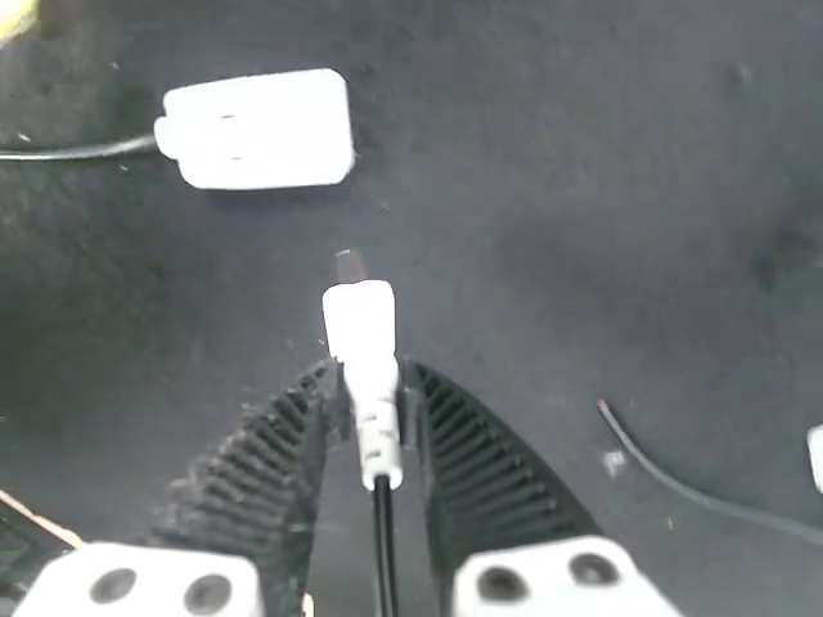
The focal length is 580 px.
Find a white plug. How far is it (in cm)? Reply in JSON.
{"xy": [264, 131], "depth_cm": 17.3}
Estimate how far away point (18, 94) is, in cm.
18.4
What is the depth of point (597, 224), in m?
0.198
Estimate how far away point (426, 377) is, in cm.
12.7
